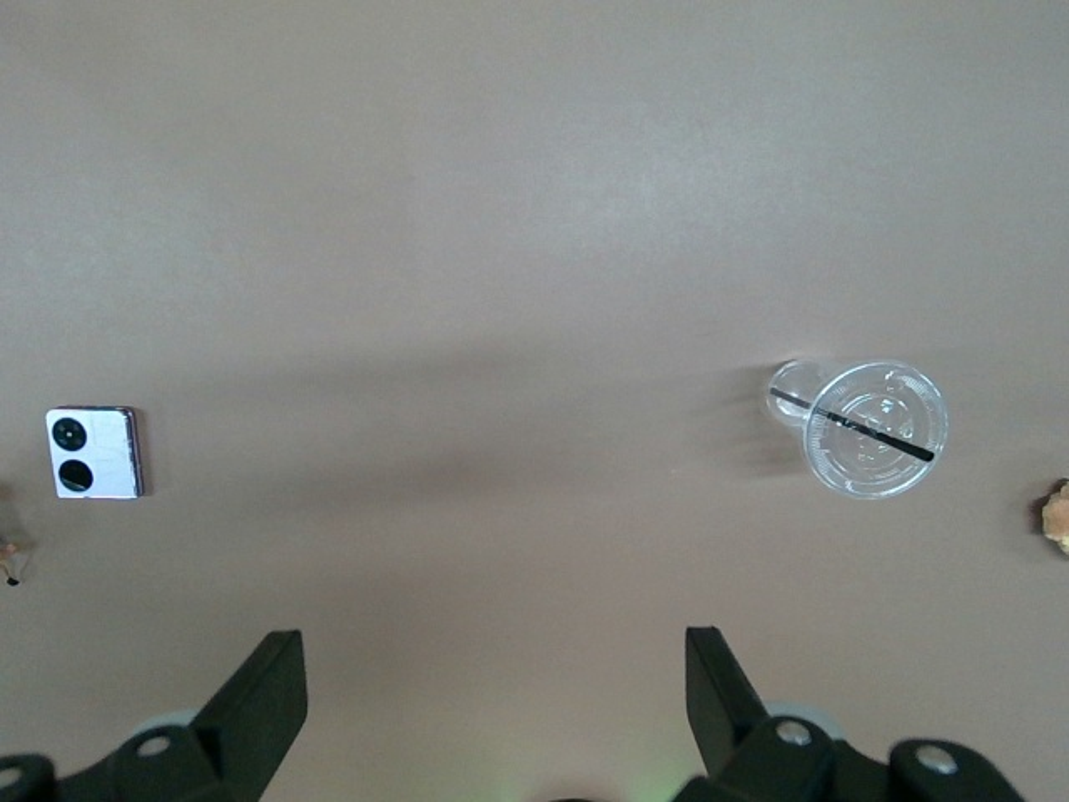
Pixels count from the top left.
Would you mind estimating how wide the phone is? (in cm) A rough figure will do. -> about 8 cm
